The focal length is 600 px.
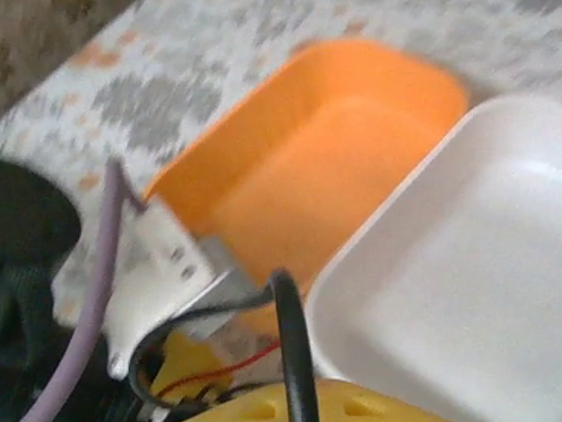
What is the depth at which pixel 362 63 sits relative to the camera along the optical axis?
0.503 meters

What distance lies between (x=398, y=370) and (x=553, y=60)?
1.024ft

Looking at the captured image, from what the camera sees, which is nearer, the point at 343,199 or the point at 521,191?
the point at 521,191

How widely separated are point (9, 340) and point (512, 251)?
317mm

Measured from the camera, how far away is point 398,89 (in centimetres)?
49.5

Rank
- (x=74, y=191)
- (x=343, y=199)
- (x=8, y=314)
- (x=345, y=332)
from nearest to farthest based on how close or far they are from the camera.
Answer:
(x=8, y=314), (x=345, y=332), (x=343, y=199), (x=74, y=191)

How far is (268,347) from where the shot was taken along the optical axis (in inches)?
16.47

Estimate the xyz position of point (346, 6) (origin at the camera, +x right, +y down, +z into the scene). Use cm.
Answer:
(7.1, -22.0, 63.1)

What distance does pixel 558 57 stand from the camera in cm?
51.1

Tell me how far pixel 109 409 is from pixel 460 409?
0.204 m

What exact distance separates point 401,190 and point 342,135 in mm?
146

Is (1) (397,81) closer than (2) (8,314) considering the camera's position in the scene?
No

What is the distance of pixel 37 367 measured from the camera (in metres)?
0.264

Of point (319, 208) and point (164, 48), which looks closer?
point (319, 208)

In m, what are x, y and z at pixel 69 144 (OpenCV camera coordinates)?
(-0.214, -0.068, 0.611)

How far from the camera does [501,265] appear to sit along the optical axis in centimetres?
40.6

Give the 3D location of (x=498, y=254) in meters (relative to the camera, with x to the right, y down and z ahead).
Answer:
(0.151, 0.030, 0.411)

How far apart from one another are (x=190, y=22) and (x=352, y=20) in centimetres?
19.5

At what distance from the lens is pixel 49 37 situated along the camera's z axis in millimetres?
766

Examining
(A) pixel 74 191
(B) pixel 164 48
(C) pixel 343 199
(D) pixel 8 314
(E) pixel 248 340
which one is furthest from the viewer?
(B) pixel 164 48

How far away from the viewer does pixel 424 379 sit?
377mm

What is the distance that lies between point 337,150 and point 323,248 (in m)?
0.098

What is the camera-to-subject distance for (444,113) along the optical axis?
0.460 metres
